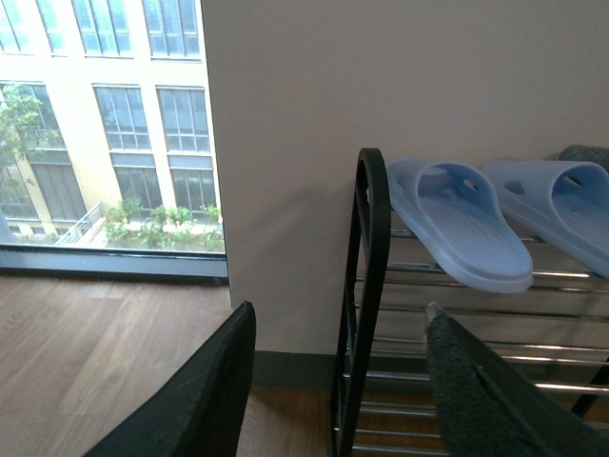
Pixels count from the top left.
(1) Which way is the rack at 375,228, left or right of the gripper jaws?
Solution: right
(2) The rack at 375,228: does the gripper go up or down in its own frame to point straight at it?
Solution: down
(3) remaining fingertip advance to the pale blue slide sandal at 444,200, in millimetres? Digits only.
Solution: 295
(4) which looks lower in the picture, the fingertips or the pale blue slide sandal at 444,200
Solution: the fingertips
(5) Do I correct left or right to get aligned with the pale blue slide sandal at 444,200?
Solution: right
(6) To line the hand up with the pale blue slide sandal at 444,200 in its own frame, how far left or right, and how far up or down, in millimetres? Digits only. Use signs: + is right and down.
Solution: 144, 104
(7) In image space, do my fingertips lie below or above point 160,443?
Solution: above
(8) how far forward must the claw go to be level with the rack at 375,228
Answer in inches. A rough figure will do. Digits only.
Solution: 8
